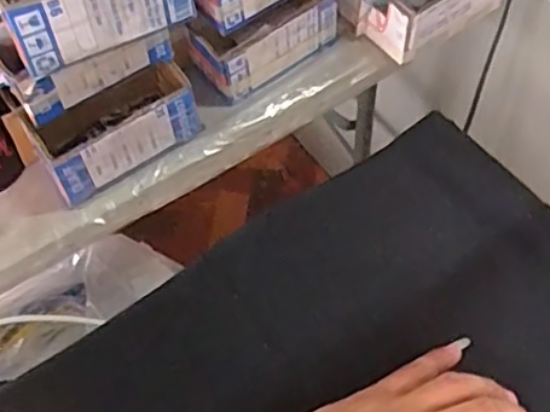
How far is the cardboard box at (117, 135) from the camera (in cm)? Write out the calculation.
Edge pixels: (40, 165), (190, 83)
Physical size ≈ 17.3 cm
Size in pixels = √((190 - 40)² + (165 - 83)²) = 171 px
Focal length ≈ 700 px
Distance from the camera = focal length · physical size / size in pixels = 700 · 17.3 / 171 = 70.8 cm
